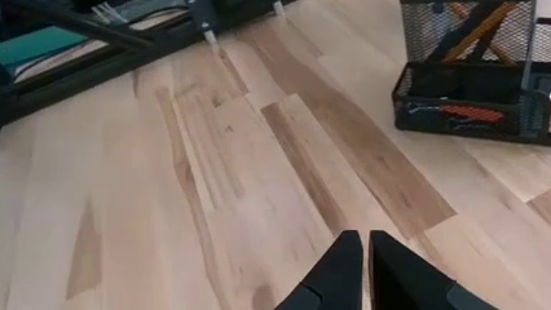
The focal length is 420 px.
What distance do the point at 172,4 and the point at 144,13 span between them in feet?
0.174

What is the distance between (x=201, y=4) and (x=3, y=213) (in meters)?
0.377

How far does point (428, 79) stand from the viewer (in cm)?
37.6

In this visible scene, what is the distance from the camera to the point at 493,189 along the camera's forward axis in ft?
0.959

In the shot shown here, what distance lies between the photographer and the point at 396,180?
1.081 ft

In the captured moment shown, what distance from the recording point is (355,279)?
0.075 m

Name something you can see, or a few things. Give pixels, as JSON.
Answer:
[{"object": "black mesh organizer", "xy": [543, 83]}]

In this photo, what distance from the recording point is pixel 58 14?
0.557 meters

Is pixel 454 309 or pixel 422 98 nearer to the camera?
pixel 454 309

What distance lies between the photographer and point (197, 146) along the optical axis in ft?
1.461

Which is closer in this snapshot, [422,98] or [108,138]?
[422,98]

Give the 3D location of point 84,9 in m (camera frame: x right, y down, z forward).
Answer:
(-0.351, -0.270, 0.841)

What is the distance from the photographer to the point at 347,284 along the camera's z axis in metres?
0.072

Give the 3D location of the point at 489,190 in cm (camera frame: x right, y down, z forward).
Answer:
(15.9, 2.6, 29.4)

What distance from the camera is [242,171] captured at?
0.396 m

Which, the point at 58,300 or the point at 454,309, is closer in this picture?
the point at 454,309

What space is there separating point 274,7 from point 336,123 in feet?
0.934

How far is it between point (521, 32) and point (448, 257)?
19.0cm
